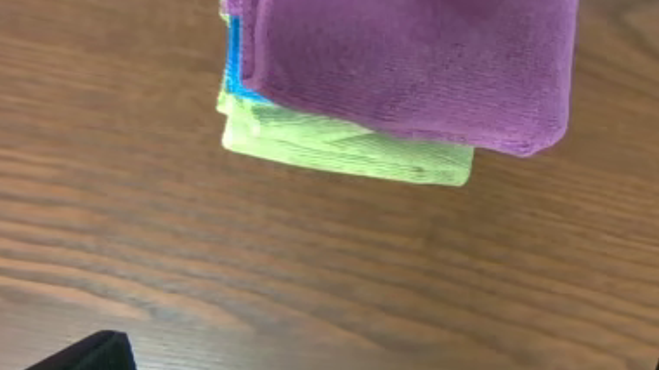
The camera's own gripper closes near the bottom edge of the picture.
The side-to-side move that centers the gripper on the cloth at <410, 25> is 0.4 in right.
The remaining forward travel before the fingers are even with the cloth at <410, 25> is 6.5 in.
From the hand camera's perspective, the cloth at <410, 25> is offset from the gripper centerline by 0.8 in up.
